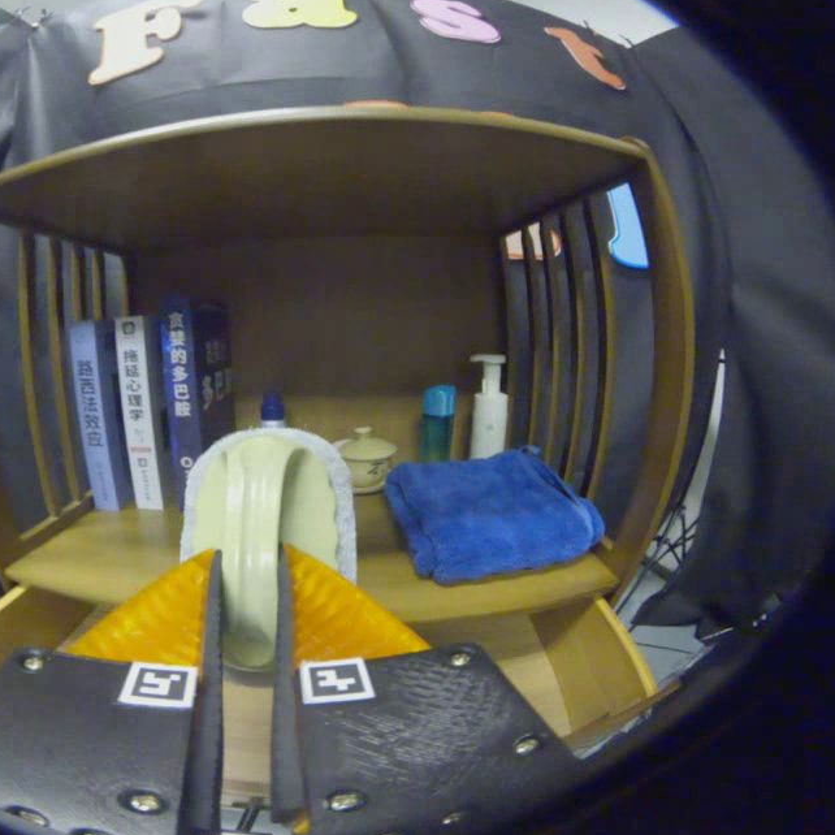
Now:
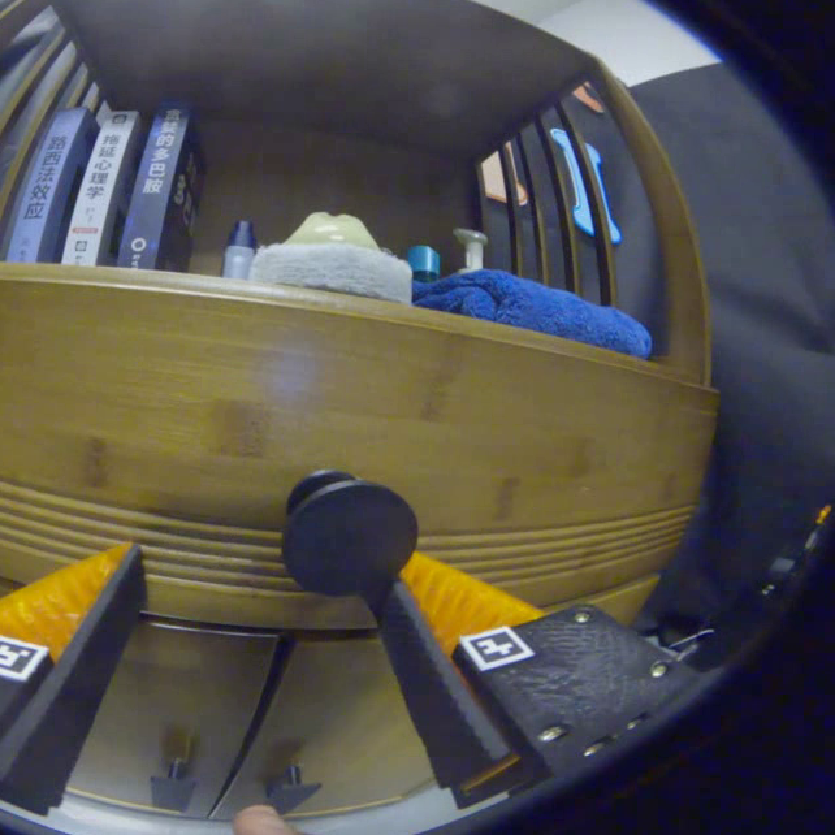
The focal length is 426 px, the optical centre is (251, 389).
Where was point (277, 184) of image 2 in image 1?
[303, 308]
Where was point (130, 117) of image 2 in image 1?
[138, 325]
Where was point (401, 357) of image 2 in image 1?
hidden
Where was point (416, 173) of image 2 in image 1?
[439, 266]
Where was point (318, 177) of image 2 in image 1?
[338, 296]
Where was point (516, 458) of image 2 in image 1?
hidden
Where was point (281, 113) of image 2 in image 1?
[286, 232]
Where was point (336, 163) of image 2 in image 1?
[354, 274]
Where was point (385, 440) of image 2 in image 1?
hidden
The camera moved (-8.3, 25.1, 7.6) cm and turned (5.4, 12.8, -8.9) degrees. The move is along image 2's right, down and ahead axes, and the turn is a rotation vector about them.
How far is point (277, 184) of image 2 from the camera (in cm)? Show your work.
Same point in image 1: (303, 308)
Lens distortion: too large to triangulate
Depth ≈ 51.1 cm
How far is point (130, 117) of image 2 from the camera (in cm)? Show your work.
Same point in image 1: (138, 325)
Lens distortion: too large to triangulate
Depth ≈ 33.6 cm
